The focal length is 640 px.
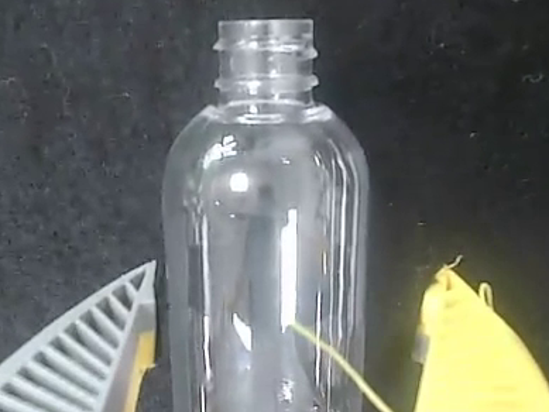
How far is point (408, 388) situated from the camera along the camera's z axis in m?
0.161

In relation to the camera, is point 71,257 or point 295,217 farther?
point 71,257

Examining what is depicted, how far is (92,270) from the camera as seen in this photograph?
16.2cm

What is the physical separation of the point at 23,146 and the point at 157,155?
0.034m

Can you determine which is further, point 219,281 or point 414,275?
point 414,275

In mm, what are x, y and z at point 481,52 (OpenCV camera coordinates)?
(44, -32, 139)

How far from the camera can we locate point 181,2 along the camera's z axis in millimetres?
141

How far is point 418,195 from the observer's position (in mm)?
148

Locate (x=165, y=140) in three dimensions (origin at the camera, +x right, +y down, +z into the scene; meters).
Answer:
(-0.026, -0.016, 0.150)

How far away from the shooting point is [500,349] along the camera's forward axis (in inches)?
4.29

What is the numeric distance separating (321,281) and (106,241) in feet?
0.217

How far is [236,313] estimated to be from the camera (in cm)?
11.6

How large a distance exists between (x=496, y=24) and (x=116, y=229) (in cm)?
9.8

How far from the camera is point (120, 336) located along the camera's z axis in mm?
107

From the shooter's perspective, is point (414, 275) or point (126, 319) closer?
point (126, 319)

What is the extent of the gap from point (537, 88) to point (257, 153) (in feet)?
0.218

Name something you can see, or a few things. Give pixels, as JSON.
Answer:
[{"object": "clear bottle", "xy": [267, 229]}]

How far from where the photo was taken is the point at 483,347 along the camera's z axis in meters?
0.110
